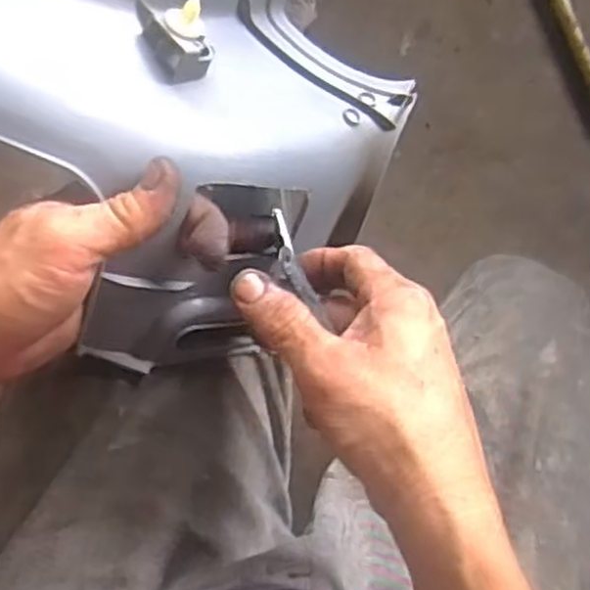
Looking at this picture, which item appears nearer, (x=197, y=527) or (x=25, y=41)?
(x=25, y=41)

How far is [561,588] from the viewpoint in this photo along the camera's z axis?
45.0cm

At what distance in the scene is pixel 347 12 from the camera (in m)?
0.682

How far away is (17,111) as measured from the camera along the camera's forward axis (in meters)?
0.298

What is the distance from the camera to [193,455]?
0.396 metres

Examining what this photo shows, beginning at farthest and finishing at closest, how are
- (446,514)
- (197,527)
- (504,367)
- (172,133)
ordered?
(504,367)
(197,527)
(172,133)
(446,514)

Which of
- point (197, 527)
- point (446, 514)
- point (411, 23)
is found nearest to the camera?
point (446, 514)

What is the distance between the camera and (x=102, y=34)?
1.079ft

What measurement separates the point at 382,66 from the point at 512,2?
13.3 centimetres

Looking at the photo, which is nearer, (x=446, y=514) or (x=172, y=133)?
(x=446, y=514)

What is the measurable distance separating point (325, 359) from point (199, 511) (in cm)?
13.8

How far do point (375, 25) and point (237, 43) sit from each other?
0.354 metres

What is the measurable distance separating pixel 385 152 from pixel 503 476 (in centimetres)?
21.0

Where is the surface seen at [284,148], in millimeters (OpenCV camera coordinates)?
(-6, -71, 365)

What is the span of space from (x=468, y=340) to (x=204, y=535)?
23.4cm

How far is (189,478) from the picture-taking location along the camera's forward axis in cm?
39.3

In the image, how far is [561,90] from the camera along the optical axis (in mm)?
691

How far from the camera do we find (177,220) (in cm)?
34.0

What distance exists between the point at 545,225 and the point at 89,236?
1.605ft

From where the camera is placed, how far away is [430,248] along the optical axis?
69.3 centimetres

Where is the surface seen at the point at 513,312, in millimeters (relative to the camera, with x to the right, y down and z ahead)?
(151, 11, 549)

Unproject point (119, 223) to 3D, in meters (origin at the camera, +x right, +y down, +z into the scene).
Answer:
(-0.071, -0.029, 0.305)

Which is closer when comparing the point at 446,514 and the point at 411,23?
the point at 446,514
